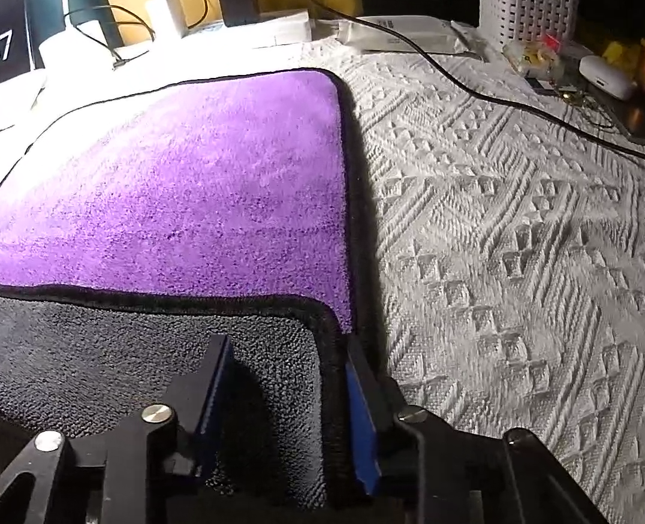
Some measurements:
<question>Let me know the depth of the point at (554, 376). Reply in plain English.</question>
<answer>Along the camera's viewing axis, the point at (554, 376) is 11.9 cm out.</answer>
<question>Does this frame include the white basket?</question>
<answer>Yes</answer>
